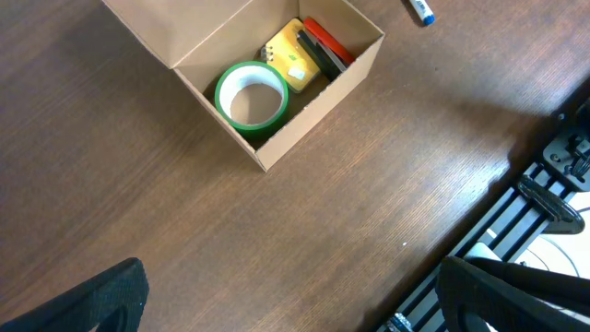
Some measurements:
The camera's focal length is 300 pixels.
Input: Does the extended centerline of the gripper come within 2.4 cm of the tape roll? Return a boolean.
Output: False
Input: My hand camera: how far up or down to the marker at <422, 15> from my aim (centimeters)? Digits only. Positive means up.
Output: 8.0
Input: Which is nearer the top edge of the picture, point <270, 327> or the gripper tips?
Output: The gripper tips
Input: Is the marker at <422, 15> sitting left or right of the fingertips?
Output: right
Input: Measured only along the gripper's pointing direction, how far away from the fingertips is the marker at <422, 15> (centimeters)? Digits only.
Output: 40.1
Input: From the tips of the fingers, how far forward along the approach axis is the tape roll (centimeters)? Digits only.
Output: 32.6
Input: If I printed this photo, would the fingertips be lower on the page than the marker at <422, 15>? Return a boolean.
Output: True
